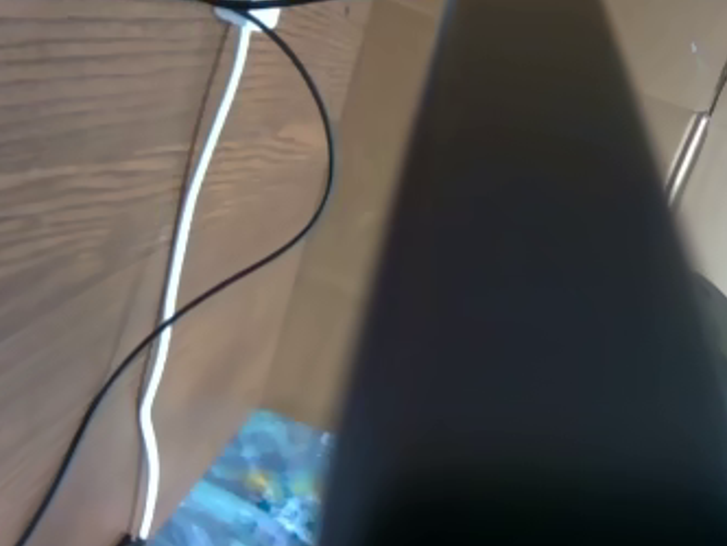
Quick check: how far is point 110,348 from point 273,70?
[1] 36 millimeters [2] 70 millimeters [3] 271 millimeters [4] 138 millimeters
3

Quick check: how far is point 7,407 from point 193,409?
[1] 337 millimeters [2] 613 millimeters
1

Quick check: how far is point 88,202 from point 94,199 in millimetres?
7 millimeters

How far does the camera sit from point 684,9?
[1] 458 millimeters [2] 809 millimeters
2

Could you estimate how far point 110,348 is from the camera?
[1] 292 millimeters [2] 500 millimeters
2

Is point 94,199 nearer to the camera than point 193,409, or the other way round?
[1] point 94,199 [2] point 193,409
1

